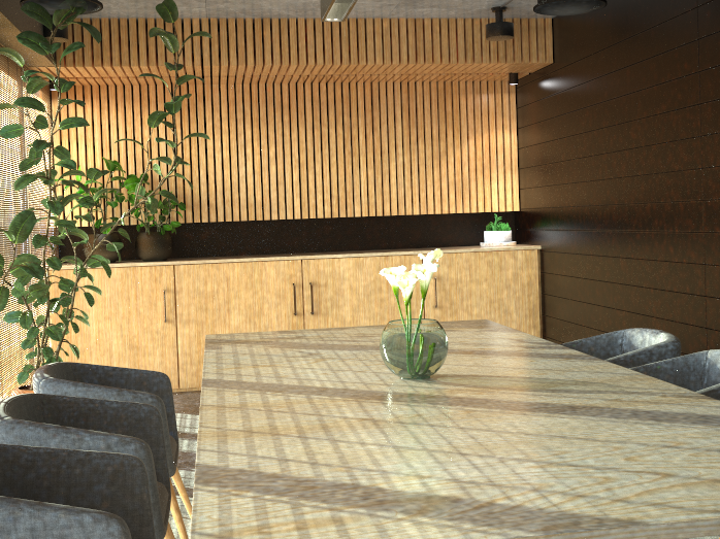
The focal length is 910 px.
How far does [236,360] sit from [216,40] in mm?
4514

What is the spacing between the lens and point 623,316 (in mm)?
7573

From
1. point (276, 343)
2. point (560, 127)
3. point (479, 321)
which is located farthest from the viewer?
point (560, 127)

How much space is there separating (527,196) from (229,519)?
26.2 ft

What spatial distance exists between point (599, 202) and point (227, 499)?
20.4 feet

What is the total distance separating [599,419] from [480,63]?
6197mm

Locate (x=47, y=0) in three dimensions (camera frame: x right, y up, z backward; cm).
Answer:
(-196, 169, -569)

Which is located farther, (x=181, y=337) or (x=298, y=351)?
(x=181, y=337)

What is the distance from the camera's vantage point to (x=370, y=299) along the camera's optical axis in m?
9.17

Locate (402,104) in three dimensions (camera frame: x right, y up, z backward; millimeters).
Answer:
(458, 1766, -9728)

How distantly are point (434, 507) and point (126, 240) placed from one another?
7.87 m

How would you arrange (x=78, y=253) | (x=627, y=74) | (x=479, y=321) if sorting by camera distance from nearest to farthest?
(x=479, y=321)
(x=627, y=74)
(x=78, y=253)

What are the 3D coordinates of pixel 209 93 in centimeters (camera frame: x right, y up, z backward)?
(-155, 182, -941)

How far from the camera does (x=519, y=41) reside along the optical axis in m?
8.73

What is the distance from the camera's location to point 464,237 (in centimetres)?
1012

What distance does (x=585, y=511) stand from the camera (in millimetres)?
2103

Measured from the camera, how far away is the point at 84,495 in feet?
10.2

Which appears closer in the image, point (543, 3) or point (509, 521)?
point (509, 521)

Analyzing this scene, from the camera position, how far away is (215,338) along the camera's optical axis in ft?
18.1

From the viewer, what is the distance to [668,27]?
21.5 ft

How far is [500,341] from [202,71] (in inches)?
228

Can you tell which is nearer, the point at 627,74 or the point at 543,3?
the point at 543,3

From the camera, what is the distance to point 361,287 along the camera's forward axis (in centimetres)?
914
